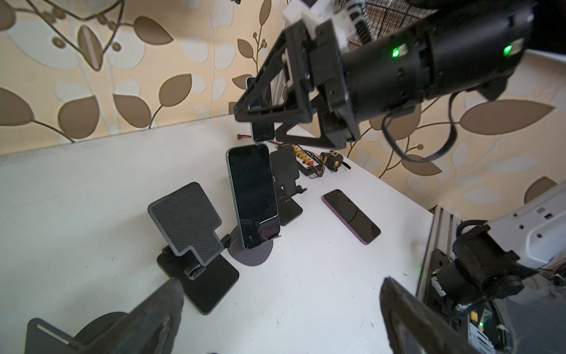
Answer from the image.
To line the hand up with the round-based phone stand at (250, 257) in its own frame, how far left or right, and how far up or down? Go 2.1 in to the left and 7.4 in down.
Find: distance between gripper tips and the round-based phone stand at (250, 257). 10.8 in away.
